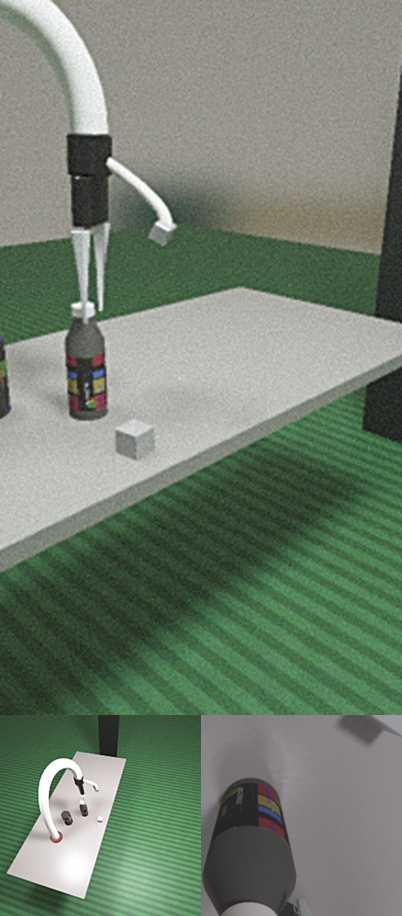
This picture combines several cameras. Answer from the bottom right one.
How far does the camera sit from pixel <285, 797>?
27.4 centimeters
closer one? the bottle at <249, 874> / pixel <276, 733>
the bottle at <249, 874>
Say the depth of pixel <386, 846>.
31.4 centimeters
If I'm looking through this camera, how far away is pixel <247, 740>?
24.7 centimeters
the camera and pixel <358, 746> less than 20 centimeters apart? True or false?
false
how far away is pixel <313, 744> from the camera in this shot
25.8 centimeters
